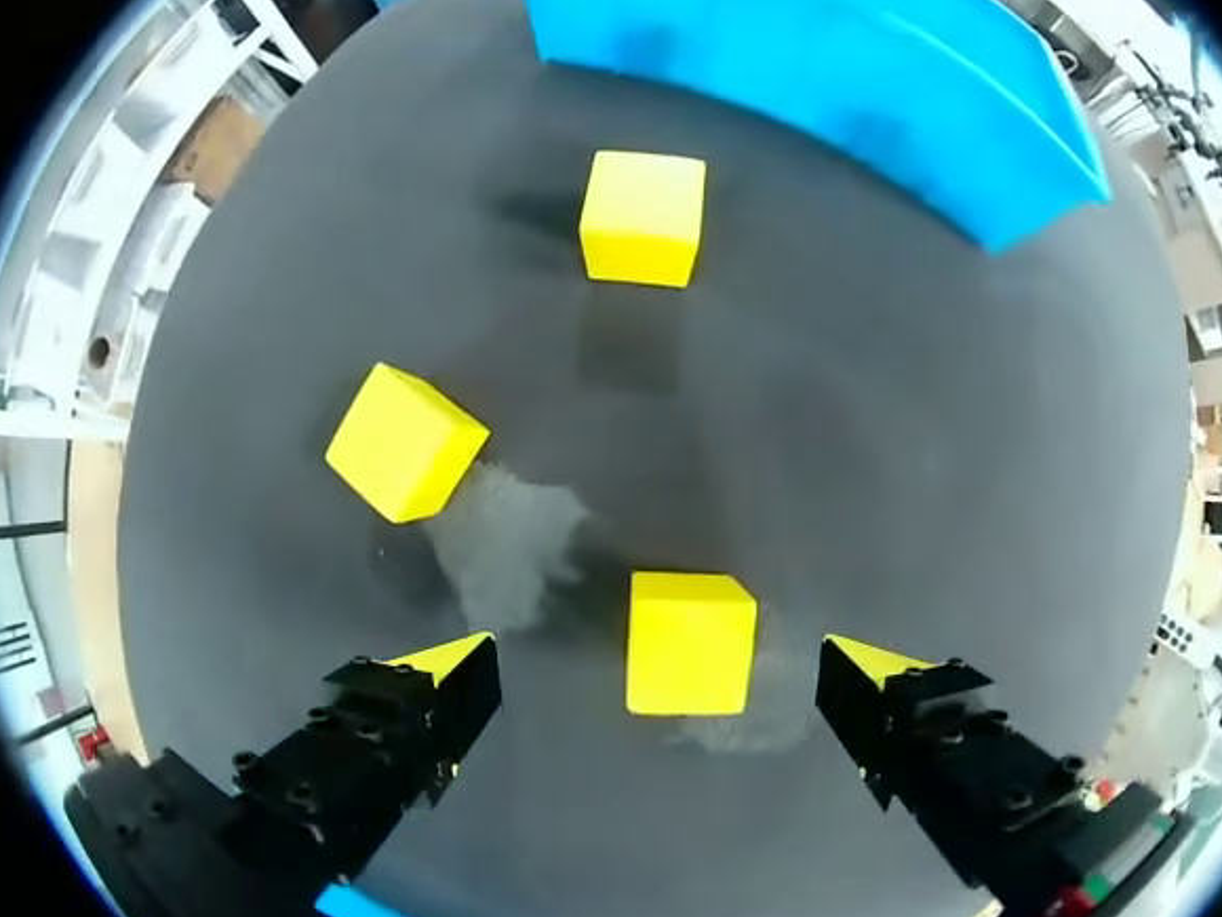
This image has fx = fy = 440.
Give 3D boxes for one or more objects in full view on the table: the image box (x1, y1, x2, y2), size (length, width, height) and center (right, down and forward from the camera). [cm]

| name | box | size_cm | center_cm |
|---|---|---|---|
| yellow cube | [327, 363, 489, 523] | [3.5, 3.3, 2.9] | [-5.5, -0.4, 11.7] |
| yellow cube | [626, 571, 756, 717] | [3.2, 3.0, 3.1] | [1.9, 4.6, 11.1] |
| yellow cube | [579, 150, 706, 287] | [3.3, 3.1, 3.0] | [0.8, -6.8, 11.7] |

